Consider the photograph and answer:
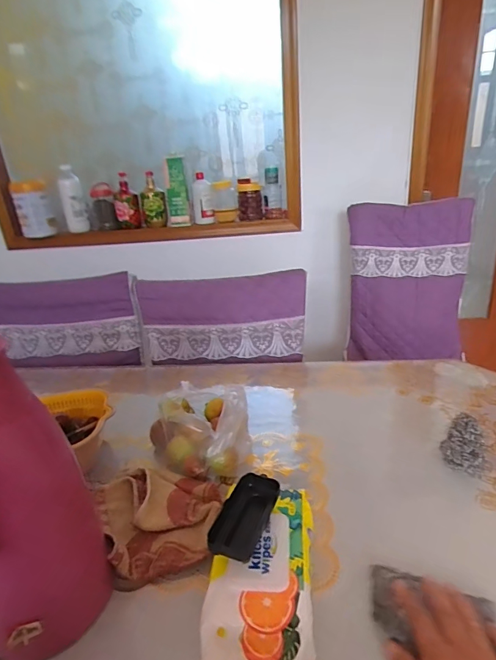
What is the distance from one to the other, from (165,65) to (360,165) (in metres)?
0.765

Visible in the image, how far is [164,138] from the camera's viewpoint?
1.478 m

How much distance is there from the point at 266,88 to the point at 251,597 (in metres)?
1.488

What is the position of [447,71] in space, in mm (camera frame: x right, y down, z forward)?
(637, -828, 1269)

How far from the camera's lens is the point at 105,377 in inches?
35.59

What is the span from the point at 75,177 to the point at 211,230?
0.552 m

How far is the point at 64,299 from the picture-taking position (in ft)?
3.666

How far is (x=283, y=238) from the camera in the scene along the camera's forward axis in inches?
58.77

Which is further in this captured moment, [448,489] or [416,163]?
[416,163]

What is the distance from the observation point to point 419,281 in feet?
4.367

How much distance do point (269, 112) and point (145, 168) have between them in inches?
19.25

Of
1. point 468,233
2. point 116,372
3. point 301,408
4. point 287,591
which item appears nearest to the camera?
point 287,591

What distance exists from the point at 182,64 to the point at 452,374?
135.4cm

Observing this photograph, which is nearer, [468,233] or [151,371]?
[151,371]

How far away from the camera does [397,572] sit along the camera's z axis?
439 mm

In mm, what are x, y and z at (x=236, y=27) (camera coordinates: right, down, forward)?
(-41, -1038, 1359)

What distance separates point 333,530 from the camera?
0.500 metres

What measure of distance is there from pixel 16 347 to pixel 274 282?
2.417ft

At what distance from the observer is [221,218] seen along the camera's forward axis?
1.442m

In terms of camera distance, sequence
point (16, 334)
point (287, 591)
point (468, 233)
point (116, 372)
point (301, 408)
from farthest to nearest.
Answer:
point (468, 233)
point (16, 334)
point (116, 372)
point (301, 408)
point (287, 591)

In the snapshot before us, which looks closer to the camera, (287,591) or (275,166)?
(287,591)

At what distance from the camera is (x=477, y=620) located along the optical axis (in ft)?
1.207

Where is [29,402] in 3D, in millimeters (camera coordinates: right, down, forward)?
(-202, 67, 367)
